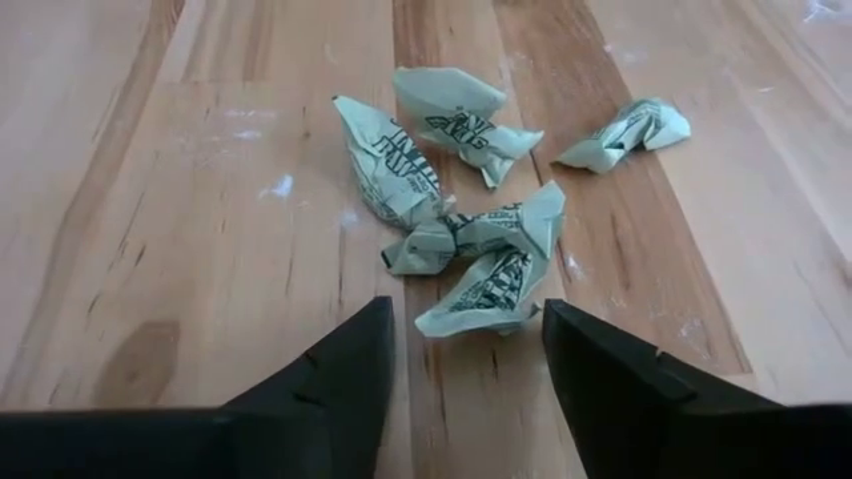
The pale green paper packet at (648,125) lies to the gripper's right.
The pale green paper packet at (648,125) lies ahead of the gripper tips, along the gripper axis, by 2 inches.
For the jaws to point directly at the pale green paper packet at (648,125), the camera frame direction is up.
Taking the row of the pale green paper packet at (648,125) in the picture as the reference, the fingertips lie below it.
